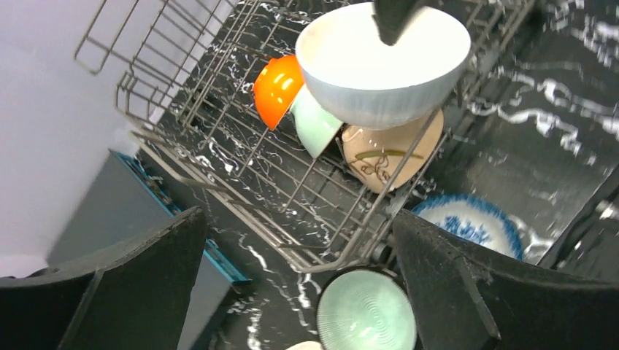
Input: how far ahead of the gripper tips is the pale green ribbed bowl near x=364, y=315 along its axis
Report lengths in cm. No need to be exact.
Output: 3 cm.
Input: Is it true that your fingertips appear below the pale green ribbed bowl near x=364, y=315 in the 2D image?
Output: No.
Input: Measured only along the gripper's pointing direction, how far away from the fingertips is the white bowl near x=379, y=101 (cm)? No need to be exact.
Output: 8 cm.
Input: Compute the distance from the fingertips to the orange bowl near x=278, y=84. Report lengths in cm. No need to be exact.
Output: 30 cm.
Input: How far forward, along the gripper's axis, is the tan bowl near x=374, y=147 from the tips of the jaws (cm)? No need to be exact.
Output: 14 cm.
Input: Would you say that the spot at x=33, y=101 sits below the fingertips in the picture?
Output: No.
